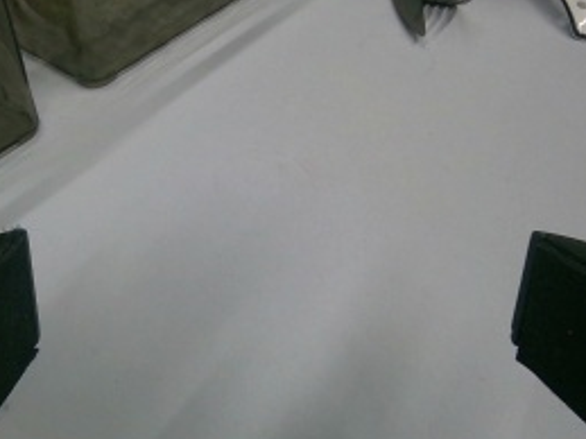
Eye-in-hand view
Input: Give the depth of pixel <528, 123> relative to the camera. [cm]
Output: Around 24.5 cm.
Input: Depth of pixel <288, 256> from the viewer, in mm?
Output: Around 176 mm.
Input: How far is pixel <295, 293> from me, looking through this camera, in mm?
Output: Around 168 mm.
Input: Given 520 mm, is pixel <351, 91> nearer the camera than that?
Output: Yes.
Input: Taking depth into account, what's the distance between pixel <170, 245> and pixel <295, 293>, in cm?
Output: Around 4.7 cm.
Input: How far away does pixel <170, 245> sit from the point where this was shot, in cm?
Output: Around 17.1 cm.
